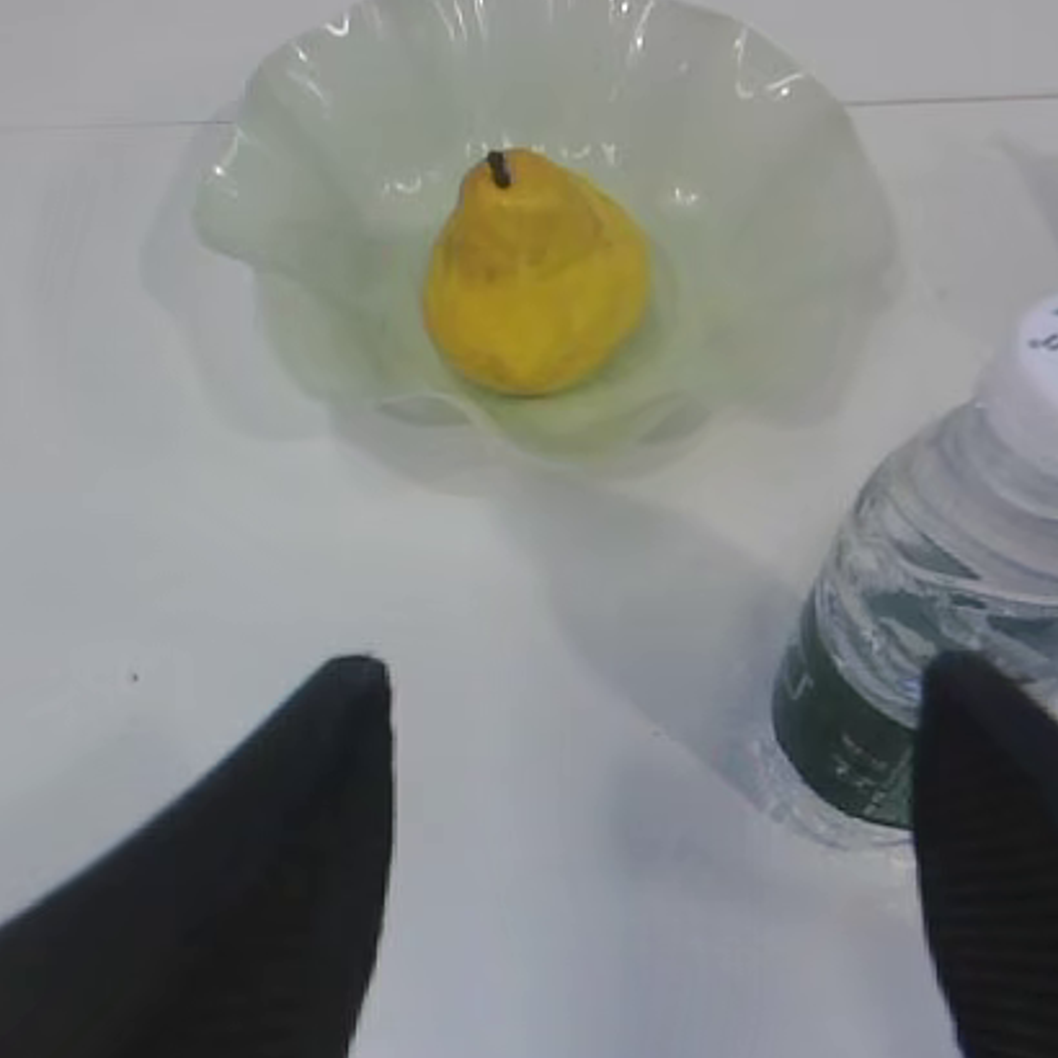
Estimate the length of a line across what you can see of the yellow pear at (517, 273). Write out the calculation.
Actual span ≈ 6.9 cm
Opposite edges: (437, 238), (638, 327)
Apparent span = √((638 - 437)² + (327 - 238)²) = 220 px
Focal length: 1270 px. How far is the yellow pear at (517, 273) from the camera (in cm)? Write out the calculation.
Depth = focal length × actual span / apparent span = 1270 × 6.9 / 220 = 39.8 cm
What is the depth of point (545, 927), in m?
0.322
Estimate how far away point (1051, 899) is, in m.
0.086
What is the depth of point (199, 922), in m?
0.076
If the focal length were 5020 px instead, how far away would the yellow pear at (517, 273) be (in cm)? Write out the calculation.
Depth = focal length × actual span / apparent span = 5020 × 6.9 / 220 = 157.4 cm
